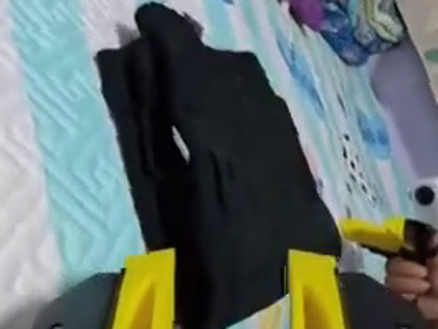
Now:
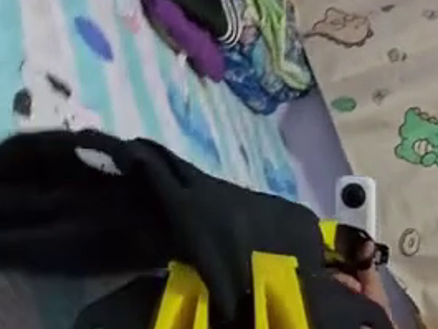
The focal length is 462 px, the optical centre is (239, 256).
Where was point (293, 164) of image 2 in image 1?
[385, 116]
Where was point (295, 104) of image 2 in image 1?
[386, 56]
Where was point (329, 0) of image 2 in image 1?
out of view
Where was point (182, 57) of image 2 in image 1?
[285, 5]
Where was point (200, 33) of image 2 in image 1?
out of view
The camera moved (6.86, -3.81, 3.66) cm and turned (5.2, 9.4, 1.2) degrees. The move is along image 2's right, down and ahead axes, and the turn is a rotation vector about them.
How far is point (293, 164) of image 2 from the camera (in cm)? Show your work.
Same point in image 1: (385, 116)
Lens distortion: too large to triangulate
Depth by eye: about 227.0 cm
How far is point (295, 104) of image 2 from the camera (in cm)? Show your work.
Same point in image 1: (386, 56)
Lens distortion: too large to triangulate
Depth by eye: about 225.0 cm
